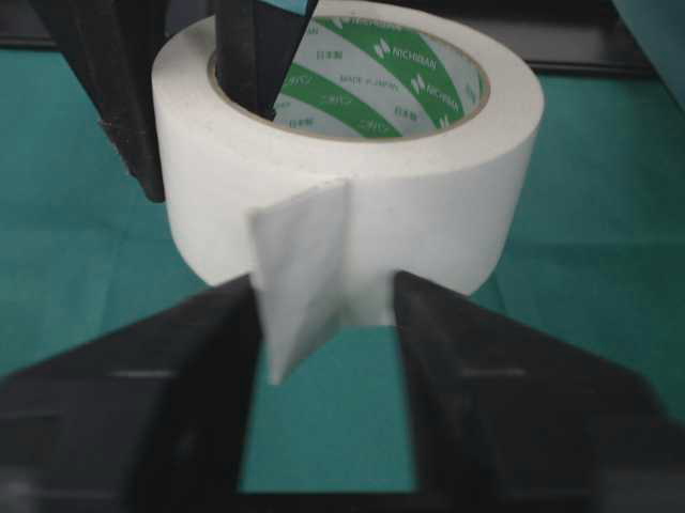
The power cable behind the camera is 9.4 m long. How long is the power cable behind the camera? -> The power cable is 9.4 m long.
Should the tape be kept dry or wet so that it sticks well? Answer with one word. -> Dry
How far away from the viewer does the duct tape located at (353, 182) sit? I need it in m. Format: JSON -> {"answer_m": 0.152}
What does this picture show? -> A roll of white tape with a green and white printed inner core is held up by dark gripper parts in front of a green surface, with blurry black gripper fingers in the foreground.
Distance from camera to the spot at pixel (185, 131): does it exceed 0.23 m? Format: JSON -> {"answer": false}
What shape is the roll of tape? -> A hollow, ring-like cylinder
